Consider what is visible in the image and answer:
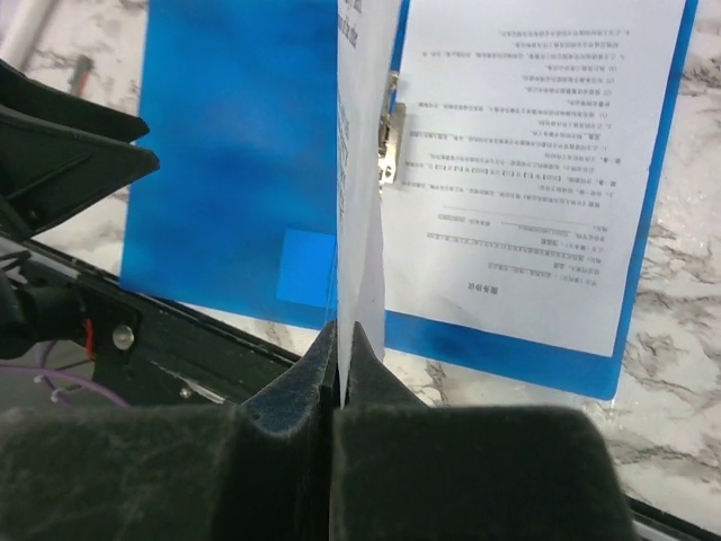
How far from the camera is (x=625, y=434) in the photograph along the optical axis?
353 mm

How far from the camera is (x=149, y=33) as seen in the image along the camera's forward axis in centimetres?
48.5

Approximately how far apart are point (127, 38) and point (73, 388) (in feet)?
1.380

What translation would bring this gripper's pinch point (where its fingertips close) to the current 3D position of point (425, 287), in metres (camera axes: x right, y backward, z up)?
(0.060, -0.246, 0.007)

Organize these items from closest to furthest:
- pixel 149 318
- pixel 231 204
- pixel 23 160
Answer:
pixel 23 160 < pixel 231 204 < pixel 149 318

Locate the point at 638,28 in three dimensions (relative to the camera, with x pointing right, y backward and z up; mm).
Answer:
(211, -335, 188)

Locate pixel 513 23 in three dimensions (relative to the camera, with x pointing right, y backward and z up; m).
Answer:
(0.124, -0.363, 0.208)

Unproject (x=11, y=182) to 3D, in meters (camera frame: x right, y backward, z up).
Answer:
(-0.187, -0.231, 0.049)

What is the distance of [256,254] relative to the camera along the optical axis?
453 millimetres

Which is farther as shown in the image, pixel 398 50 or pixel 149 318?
pixel 149 318

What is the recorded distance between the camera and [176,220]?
0.483 metres

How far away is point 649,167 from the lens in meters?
0.337

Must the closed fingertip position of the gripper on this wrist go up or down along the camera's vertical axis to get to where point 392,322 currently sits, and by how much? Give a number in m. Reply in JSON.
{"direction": "down", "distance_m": 0.025}

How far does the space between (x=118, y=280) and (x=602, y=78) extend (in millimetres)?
528

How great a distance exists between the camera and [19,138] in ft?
0.740

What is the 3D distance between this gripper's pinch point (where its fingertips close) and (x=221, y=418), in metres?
0.114

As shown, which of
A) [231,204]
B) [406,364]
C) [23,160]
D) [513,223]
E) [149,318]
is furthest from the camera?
[149,318]

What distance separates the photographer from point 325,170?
1.393 feet

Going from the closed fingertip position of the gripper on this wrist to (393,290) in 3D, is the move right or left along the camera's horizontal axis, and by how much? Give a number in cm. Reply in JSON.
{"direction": "right", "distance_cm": 3.3}

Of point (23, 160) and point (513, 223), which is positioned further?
point (513, 223)

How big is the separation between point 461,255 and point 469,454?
36.3 centimetres

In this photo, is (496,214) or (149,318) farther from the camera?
(149,318)

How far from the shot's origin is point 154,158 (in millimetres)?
266

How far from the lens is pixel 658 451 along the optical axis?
34.6cm

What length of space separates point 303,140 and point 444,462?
431 mm

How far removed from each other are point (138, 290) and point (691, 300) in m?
0.535

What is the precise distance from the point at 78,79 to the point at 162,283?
0.266 metres
